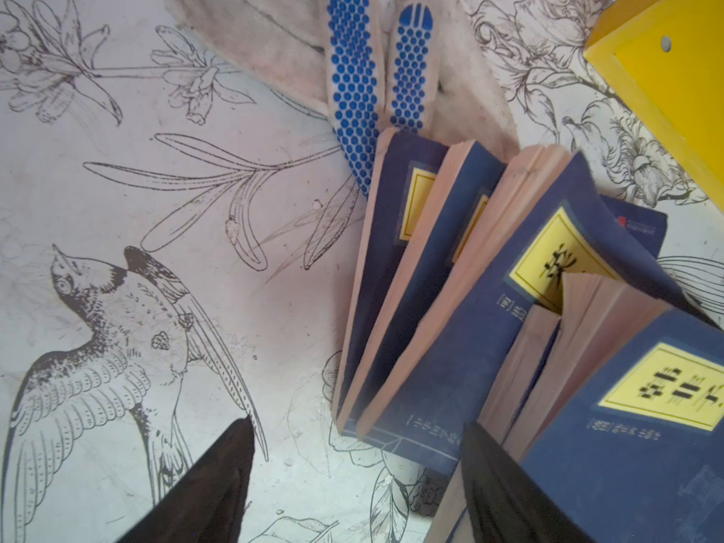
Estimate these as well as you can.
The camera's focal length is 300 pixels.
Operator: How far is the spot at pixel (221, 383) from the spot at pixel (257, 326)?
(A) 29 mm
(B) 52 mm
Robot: A
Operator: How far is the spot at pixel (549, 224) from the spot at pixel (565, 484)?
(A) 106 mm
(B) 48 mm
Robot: A
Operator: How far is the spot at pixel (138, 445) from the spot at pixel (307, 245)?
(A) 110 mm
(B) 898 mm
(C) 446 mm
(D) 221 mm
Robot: A
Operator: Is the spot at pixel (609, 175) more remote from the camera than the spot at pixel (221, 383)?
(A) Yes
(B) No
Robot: A
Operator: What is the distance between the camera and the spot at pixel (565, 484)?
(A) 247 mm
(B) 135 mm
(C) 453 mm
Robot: B
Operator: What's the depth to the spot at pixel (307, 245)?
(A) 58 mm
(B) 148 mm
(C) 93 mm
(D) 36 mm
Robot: B
